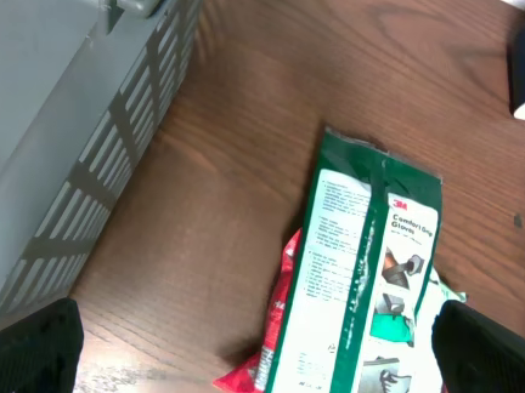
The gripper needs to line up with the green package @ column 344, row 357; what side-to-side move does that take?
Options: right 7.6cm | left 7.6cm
right 7.6cm

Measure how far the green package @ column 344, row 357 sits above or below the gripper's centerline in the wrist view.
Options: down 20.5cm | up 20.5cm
down 20.5cm

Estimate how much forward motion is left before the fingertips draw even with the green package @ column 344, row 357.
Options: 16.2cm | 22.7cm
16.2cm

